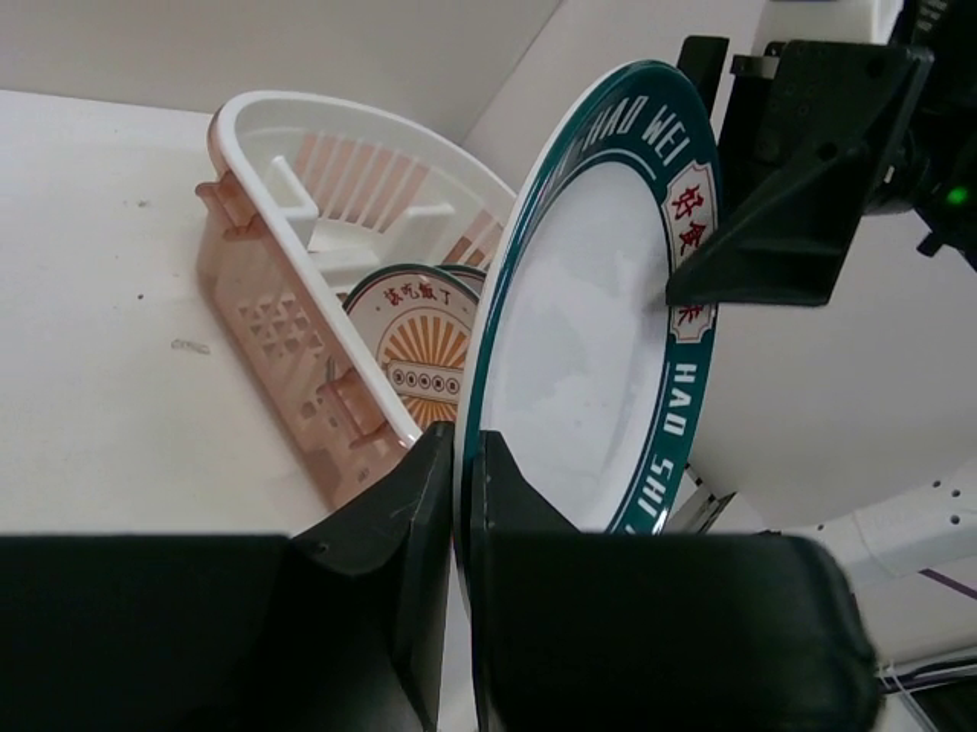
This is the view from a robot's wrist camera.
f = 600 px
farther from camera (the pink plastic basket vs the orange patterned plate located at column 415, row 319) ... The pink plastic basket
